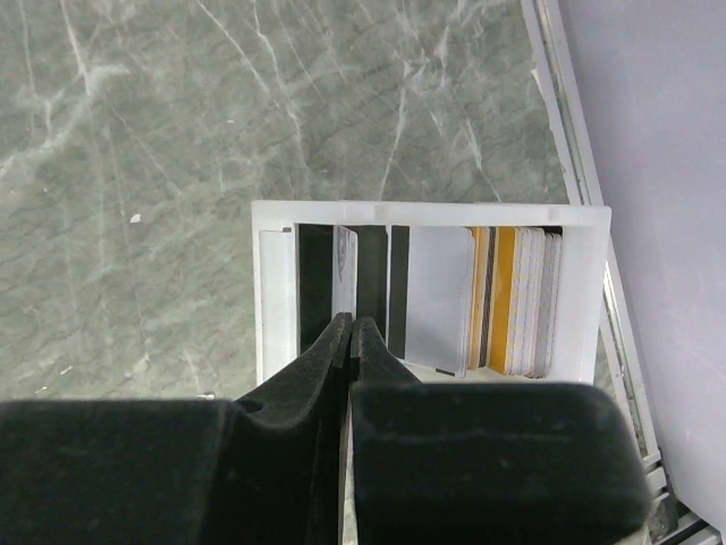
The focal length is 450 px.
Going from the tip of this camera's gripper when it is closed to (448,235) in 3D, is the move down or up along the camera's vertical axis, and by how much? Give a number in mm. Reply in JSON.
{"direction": "up", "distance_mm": 36}

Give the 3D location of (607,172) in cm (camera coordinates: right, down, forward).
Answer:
(18.1, -7.4, 33.9)

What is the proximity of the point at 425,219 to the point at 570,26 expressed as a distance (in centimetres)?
21.9

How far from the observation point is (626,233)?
0.349 metres

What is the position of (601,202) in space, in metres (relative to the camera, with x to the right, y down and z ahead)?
(0.177, -0.051, 0.340)

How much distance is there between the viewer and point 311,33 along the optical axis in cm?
25.3

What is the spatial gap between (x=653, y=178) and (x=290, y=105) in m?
0.251

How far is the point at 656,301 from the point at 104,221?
1.286 feet

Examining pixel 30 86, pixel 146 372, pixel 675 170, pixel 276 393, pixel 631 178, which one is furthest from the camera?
pixel 631 178

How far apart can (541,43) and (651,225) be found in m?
0.154

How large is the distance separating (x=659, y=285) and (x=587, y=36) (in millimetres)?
193

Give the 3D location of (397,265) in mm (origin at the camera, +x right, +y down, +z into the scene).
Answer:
(16, -3, 275)

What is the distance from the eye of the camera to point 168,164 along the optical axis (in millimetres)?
246

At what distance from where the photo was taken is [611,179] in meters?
0.339

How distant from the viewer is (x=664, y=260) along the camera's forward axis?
32.9 centimetres

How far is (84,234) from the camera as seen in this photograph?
9.49 inches

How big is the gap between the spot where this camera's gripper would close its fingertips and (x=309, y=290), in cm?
10.7

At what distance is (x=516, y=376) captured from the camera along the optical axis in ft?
0.853

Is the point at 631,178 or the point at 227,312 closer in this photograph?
the point at 227,312

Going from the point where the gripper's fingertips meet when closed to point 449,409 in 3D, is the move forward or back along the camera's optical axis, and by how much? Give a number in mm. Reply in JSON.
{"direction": "back", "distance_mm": 116}

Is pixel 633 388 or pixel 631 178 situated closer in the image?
pixel 631 178

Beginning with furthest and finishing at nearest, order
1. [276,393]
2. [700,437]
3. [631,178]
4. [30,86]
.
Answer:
1. [700,437]
2. [631,178]
3. [30,86]
4. [276,393]

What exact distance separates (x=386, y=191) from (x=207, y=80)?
11.9cm

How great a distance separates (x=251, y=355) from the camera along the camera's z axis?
10.80 inches

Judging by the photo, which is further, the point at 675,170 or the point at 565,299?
the point at 675,170

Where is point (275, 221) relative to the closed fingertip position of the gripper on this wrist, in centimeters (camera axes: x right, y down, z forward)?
(-4.5, -4.0, 7.2)

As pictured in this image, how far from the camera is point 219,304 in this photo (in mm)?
265
